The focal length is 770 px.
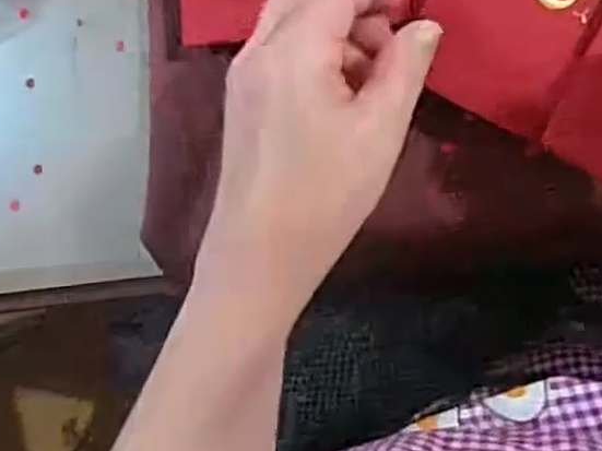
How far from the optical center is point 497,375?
1.393ft

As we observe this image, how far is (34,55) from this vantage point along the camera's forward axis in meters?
0.392

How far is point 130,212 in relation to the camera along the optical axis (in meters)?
0.381

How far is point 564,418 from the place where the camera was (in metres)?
0.318

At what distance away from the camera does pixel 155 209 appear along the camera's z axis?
37.9 cm

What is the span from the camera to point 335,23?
11.12 inches

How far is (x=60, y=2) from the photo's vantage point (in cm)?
38.7

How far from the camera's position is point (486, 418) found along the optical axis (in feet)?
1.089
